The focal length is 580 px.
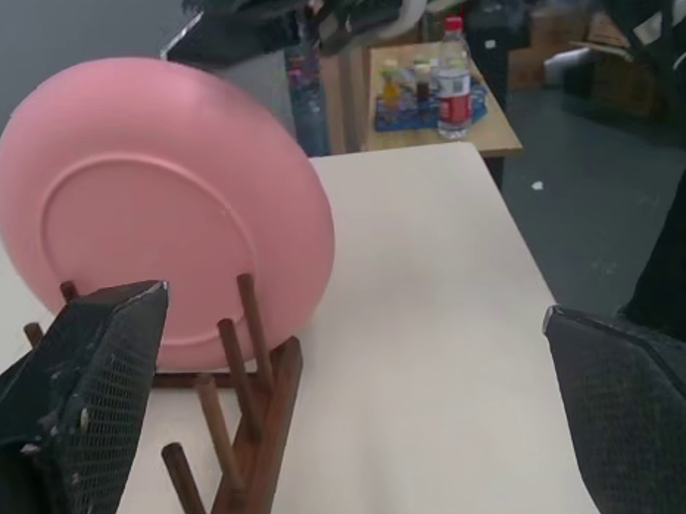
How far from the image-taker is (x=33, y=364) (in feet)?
0.22

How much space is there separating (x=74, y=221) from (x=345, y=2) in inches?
6.27

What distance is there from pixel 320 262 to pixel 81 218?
0.12 metres

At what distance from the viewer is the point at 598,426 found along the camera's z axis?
3.34 inches

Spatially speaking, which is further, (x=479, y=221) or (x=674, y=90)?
(x=479, y=221)

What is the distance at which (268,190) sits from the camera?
0.27 m

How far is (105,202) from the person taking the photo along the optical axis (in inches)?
10.49

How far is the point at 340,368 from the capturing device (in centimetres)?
36.2

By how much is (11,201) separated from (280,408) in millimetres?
172

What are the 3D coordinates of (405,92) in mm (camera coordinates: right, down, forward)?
(122, -325, 1171)

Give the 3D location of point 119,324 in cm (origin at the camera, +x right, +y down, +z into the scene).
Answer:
(-3.0, 0.9, 7.7)

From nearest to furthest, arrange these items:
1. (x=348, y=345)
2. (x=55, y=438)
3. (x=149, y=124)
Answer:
(x=55, y=438), (x=149, y=124), (x=348, y=345)

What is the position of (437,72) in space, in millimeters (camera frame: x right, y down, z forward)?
(173, -337, 1088)

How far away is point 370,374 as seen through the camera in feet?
1.16

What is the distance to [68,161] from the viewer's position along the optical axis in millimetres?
255

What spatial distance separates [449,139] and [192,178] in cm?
89.1

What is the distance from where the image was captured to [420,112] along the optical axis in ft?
3.70

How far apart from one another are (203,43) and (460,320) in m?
0.23

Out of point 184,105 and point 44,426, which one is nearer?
point 44,426

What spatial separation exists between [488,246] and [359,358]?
153 mm

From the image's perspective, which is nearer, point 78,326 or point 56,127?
point 78,326

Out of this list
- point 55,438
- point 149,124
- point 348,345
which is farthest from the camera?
point 348,345

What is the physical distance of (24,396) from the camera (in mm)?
63
